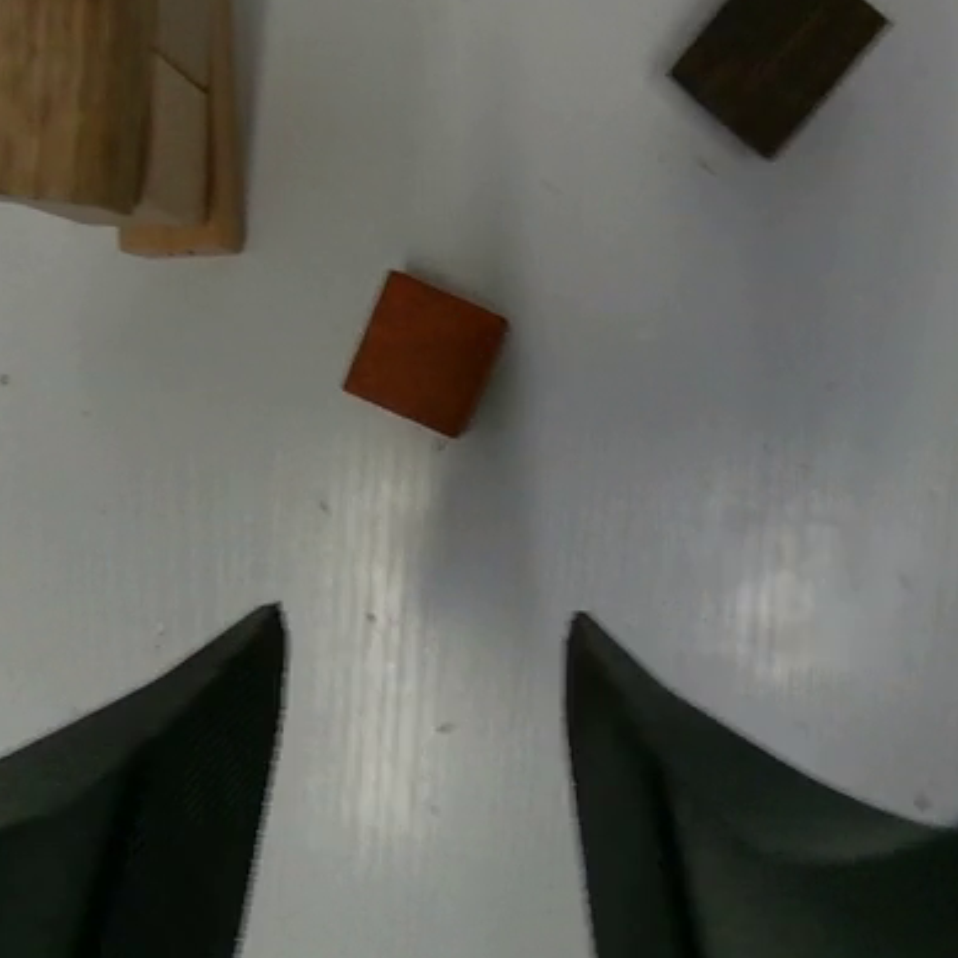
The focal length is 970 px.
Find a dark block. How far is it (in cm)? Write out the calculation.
Location: (791, 30)
Opposite edges: (724, 2), (829, 91)
Span in pixels = √((829 − 724)² + (91 − 2)²) = 138 px
Physical span ≈ 2.8 cm
Depth = focal length × physical span / span in pixels = 970 × 2.8 / 138 = 19.7 cm
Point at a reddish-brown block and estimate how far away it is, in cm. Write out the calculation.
Location: (429, 343)
Opposite edges: (368, 330), (486, 380)
Span in pixels = √((486 − 368)² + (380 − 330)²) = 128 px
Physical span ≈ 2.9 cm
Depth = focal length × physical span / span in pixels = 970 × 2.9 / 128 = 22.0 cm
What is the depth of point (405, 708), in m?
0.245
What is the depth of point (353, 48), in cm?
22.2
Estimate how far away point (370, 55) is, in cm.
22.2
